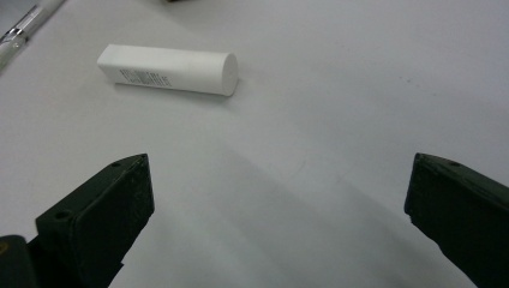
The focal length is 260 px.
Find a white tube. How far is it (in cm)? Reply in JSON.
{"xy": [168, 69], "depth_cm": 15.2}
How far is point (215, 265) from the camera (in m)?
0.12
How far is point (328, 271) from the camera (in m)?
0.11
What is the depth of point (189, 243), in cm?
12.2
